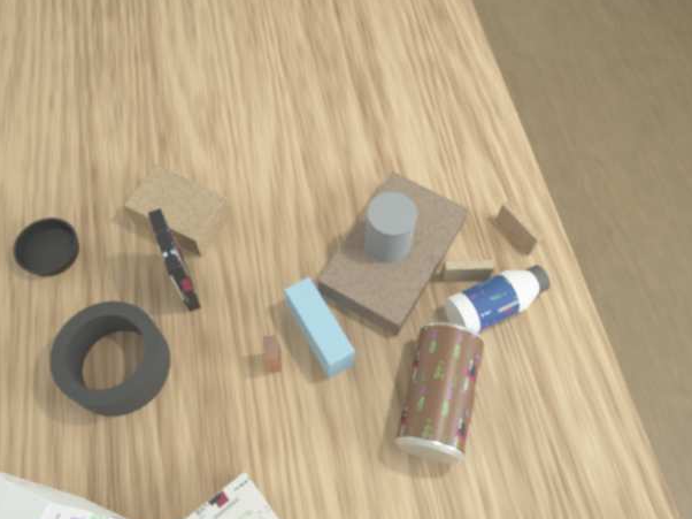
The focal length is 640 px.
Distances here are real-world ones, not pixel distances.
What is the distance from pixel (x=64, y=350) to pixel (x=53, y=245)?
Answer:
6.1 inches
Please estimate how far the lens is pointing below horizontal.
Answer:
64 degrees
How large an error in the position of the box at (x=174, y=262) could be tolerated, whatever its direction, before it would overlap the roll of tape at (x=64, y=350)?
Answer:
1.4 inches
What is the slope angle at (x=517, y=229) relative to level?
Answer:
89 degrees
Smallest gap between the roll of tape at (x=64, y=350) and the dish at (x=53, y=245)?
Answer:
3.0 inches
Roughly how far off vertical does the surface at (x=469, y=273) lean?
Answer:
2 degrees
